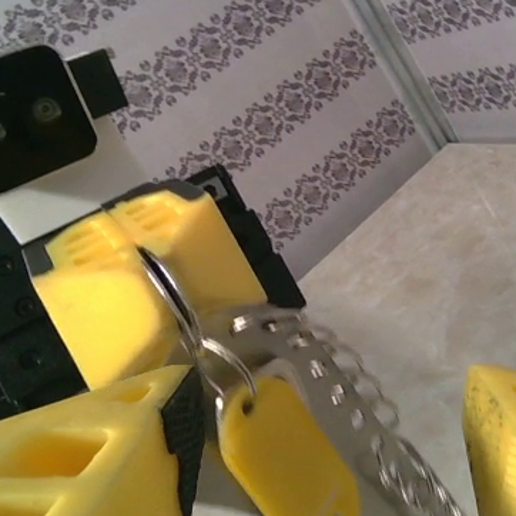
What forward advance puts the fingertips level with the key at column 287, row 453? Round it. 2 centimeters.
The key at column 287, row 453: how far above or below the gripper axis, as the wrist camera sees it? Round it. Down 4 centimeters.
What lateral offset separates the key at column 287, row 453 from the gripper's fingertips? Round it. Left 1 centimeter.
